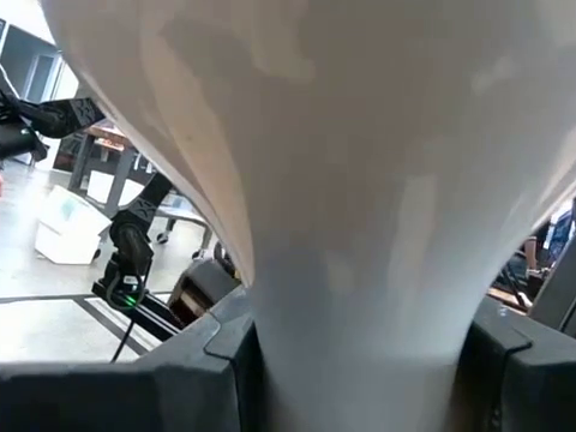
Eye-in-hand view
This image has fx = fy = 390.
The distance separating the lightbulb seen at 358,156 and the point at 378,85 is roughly 0.009 metres.
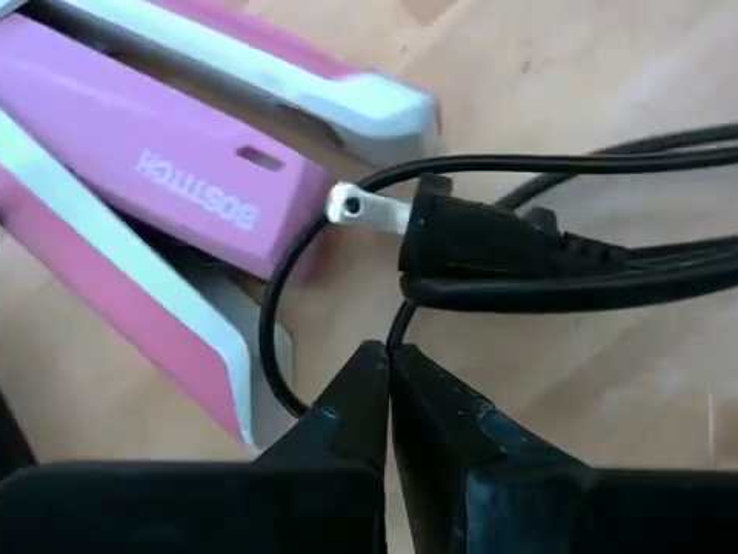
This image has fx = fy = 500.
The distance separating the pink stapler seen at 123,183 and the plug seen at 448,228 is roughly 0.070 metres.
